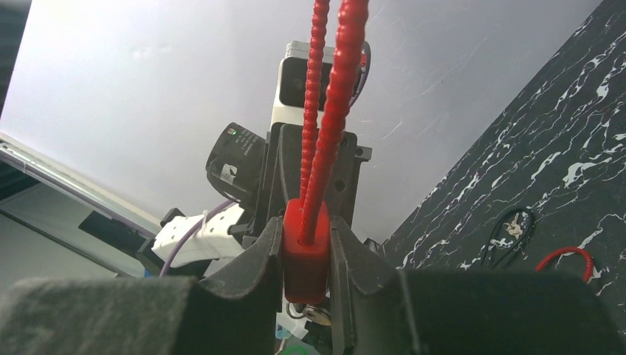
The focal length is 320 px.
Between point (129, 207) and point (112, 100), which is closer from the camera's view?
point (112, 100)

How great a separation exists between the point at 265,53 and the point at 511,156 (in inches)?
20.38

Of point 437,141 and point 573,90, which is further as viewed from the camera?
point 437,141

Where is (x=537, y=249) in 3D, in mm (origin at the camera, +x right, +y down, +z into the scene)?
(288, 89, 409)

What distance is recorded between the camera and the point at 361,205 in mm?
815

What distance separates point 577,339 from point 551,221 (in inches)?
18.74

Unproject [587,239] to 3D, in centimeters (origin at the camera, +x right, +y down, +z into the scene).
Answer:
(31.2, 6.6, 36.0)

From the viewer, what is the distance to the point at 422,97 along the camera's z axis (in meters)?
0.701

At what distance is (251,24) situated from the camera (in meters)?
0.659

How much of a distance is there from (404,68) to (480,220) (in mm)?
350

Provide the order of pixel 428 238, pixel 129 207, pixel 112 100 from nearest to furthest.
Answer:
pixel 428 238
pixel 112 100
pixel 129 207

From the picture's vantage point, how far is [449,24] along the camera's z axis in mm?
642

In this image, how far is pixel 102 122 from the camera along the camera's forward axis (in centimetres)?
75.9

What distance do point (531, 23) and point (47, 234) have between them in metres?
3.539

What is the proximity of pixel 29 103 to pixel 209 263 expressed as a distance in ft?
2.085

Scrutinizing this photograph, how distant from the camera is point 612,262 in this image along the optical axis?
12.88 inches

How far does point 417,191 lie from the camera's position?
79.0 cm

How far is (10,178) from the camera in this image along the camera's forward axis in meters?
2.801

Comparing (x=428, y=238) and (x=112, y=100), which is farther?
(x=112, y=100)

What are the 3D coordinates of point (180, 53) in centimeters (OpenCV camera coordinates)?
(-28.8, -27.5, 68.9)

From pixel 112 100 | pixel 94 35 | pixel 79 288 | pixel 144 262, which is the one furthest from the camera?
pixel 112 100

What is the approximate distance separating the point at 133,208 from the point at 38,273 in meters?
2.531

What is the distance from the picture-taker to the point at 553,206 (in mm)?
422
